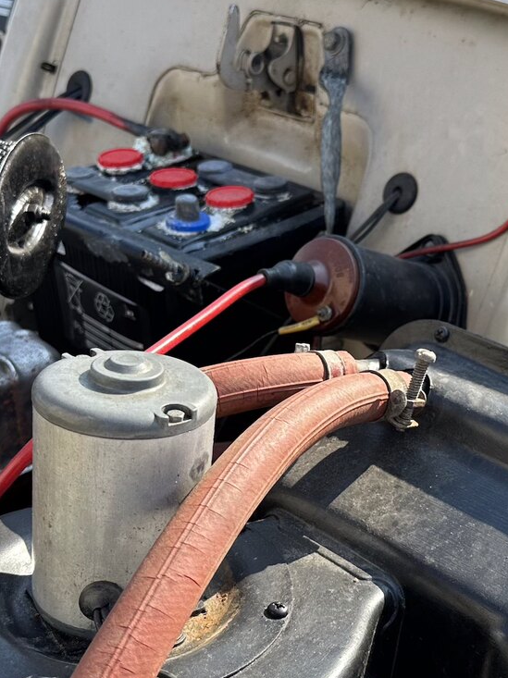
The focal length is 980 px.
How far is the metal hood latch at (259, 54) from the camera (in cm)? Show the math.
Edges: (231, 6), (308, 114)
Physical span ≈ 11.0 cm
Apparent span = √((308 − 231)² + (114 − 6)²) = 133 px
Depth = focal length × physical span ÷ apparent span = 980 × 11.0 ÷ 133 = 81.1 cm
